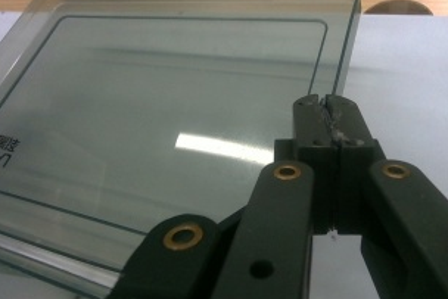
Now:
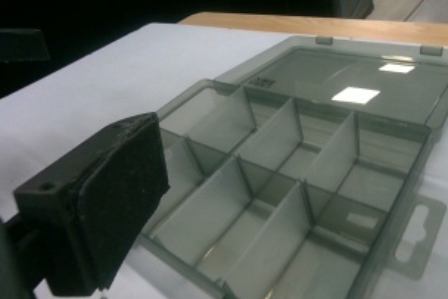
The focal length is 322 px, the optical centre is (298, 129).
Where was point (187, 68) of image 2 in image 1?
out of view
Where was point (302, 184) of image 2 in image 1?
out of view
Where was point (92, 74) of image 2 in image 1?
out of view
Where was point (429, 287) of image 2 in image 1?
out of view
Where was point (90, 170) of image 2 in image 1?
on the gripper
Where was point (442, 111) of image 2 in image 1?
hidden
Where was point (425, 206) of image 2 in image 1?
out of view
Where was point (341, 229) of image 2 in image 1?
out of view
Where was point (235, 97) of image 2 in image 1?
out of view
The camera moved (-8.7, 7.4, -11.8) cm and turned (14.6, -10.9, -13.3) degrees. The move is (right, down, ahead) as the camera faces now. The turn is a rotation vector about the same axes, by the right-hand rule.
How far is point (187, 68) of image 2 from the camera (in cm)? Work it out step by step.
In image 1: out of view, so can't triangulate
Depth by eye ~ 40.3 cm
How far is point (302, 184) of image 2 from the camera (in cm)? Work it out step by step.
In image 1: out of view, so can't triangulate
Depth by eye ~ 16.7 cm
